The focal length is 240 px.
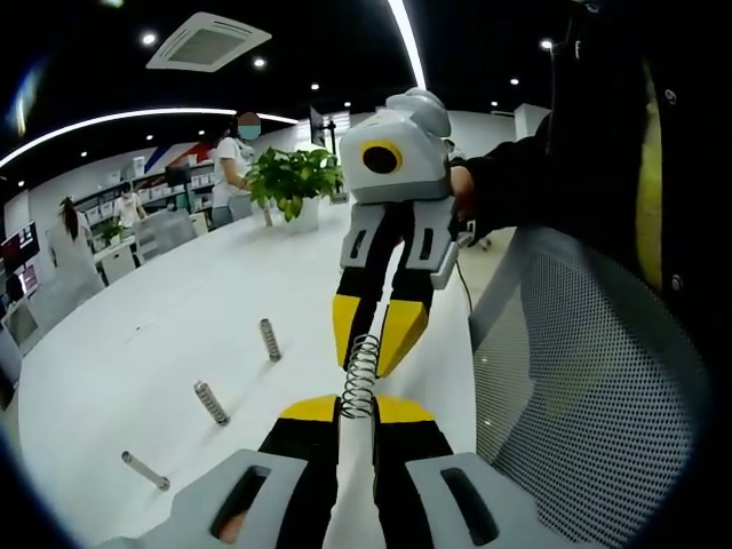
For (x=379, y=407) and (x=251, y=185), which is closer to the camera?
(x=379, y=407)

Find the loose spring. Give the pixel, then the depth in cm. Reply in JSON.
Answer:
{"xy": [360, 372], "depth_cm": 13.8}

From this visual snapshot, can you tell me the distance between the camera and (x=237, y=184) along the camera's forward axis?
4.301 ft

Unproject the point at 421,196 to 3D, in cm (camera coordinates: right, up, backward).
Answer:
(4.4, 6.5, -16.6)

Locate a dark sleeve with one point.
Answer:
(515, 183)

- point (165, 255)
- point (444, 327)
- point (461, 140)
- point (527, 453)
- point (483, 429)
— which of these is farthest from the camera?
point (461, 140)

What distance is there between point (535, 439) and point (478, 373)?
0.144 m

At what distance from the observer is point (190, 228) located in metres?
1.974

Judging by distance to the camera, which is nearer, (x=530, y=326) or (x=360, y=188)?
(x=360, y=188)

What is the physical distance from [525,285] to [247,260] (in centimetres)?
65.4

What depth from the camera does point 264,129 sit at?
510.3cm

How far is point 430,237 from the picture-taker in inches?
6.12

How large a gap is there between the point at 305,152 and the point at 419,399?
2.657 feet

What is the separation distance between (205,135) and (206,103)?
1870 millimetres

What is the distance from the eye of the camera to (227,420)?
195 mm

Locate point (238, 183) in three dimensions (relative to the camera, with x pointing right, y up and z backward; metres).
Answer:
(-0.782, 0.645, -1.310)

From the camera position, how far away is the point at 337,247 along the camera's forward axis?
2.196 ft

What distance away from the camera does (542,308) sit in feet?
0.678

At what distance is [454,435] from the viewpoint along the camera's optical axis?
17.8 cm
